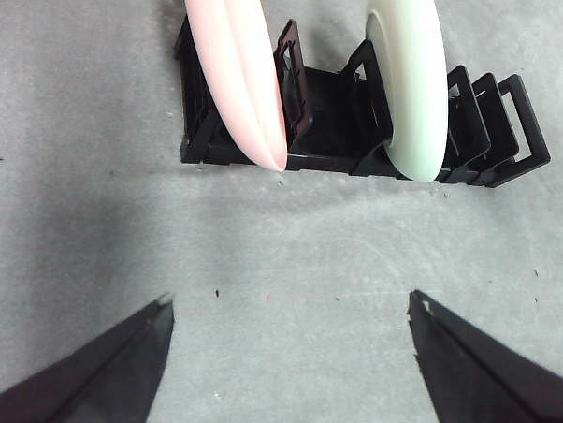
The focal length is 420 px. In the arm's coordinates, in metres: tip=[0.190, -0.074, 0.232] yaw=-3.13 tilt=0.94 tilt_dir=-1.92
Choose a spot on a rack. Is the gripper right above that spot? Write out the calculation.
Rack: at (336, 111)
Going straight down, the gripper lands at: (161, 381)
Offset right in the picture: about 0.136 m
Offset up in the picture: about 0.263 m
Picture right, in the arm's axes = (cos(yaw), sin(yaw)) = (cos(-3.13), sin(-3.13)) = (-1.000, -0.012)
Picture up, in the arm's axes = (-sin(yaw), cos(yaw)) = (0.012, -1.000)
Move = offset right * picture right + offset up * picture up = 0.136 * (-1.000, -0.012) + 0.263 * (0.012, -1.000) = (-0.133, -0.265) m
Target = tip + move = (0.190, -0.074) + (-0.133, -0.265) = (0.057, -0.339) m
Distance to move = sqrt((-0.133)^2 + (-0.265)^2) = 0.297 m
Lined up (within 0.02 m)? 0.297 >= 0.02, so no
